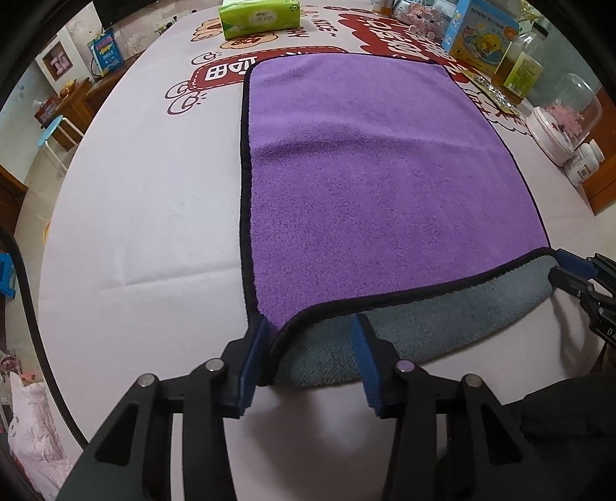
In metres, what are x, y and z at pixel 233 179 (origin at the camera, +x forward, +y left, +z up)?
(0.161, 0.053, 0.060)

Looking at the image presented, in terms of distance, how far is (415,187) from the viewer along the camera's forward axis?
15.7cm

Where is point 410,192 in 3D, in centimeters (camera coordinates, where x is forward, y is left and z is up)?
(15.6, -7.6, 5.0)

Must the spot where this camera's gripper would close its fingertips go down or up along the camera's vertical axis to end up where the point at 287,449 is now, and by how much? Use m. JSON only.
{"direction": "down", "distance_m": 0.080}

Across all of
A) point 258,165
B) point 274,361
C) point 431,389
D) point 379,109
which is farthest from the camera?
point 379,109

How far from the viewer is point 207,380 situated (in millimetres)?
67

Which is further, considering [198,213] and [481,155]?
[481,155]

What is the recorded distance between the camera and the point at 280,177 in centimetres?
15.6

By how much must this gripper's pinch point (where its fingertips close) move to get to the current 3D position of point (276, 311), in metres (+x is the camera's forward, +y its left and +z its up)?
(0.001, 0.017, 0.006)

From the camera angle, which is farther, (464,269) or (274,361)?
(464,269)

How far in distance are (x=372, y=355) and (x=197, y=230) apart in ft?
0.43

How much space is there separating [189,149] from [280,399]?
20.3 centimetres

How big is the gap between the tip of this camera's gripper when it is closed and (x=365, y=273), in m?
0.05

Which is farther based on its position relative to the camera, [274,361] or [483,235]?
[483,235]

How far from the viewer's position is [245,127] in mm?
171

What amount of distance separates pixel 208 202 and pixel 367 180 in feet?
0.37

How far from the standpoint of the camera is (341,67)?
0.670 ft

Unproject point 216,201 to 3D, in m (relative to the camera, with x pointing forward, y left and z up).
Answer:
(0.155, 0.064, 0.042)

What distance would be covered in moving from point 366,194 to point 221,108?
0.17m

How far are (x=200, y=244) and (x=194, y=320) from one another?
0.162ft

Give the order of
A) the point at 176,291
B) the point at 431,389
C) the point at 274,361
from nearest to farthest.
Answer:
the point at 431,389 < the point at 274,361 < the point at 176,291

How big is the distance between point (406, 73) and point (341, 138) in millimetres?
180

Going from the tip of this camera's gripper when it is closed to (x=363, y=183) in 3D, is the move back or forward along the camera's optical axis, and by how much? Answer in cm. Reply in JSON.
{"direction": "forward", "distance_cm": 2.6}

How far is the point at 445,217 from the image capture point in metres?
0.15

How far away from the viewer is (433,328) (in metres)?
0.12

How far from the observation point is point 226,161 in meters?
0.17

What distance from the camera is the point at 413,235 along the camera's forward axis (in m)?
0.15
